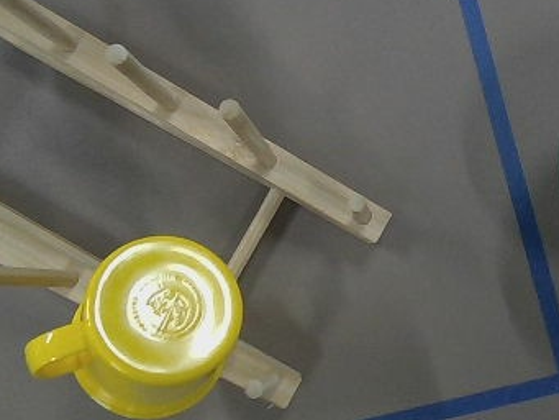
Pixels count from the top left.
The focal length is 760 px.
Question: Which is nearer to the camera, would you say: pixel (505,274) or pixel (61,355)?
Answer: Closer: pixel (61,355)

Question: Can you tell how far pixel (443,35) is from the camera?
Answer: Depth: 16.9 inches.

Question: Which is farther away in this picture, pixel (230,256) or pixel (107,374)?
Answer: Pixel (230,256), it's more distant.

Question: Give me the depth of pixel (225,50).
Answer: Roughly 17.7 inches from the viewpoint.

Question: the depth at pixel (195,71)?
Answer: Maybe 17.8 inches.

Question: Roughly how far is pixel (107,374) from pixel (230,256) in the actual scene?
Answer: Best guess: 4.6 inches.

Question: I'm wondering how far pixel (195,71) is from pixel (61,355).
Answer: Around 7.6 inches, point to point.

